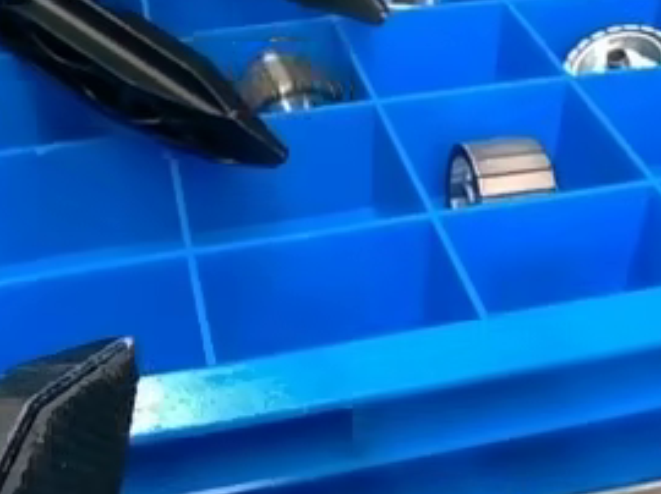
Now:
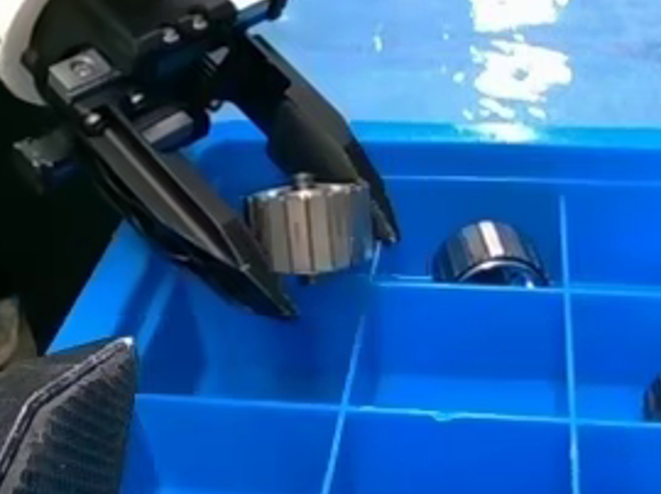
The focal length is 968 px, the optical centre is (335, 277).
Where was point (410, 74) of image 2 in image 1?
out of view
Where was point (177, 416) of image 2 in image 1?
out of view
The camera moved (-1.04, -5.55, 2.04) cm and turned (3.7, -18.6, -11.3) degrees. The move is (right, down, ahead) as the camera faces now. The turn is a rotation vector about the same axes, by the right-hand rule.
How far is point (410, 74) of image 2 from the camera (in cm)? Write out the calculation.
In image 1: out of view, so can't triangulate
Estimated depth ≈ 46.7 cm
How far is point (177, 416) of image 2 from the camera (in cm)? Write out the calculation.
In image 1: out of view, so can't triangulate
Estimated depth ≈ 24.5 cm
